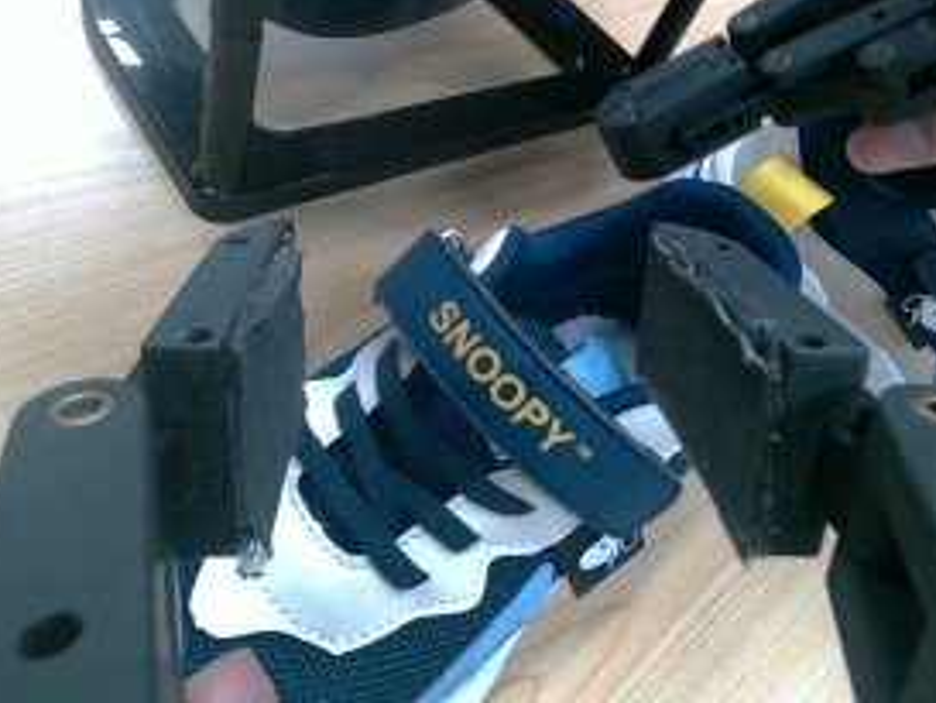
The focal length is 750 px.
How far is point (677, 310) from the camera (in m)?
0.102
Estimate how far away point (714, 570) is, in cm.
24.5
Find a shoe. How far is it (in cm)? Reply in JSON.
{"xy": [488, 464], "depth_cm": 17.0}
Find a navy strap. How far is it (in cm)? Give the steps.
Position in the image: (533, 413)
Opposite edges: (483, 432), (551, 364)
Size in the image = sqrt((551 - 483)^2 + (432 - 364)^2) = 96 px
Physical size ≈ 2.1 cm
Distance from the camera = focal length * physical size / size in the image = 750 * 2.1 / 96 = 16.4 cm
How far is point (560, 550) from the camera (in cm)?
17.2
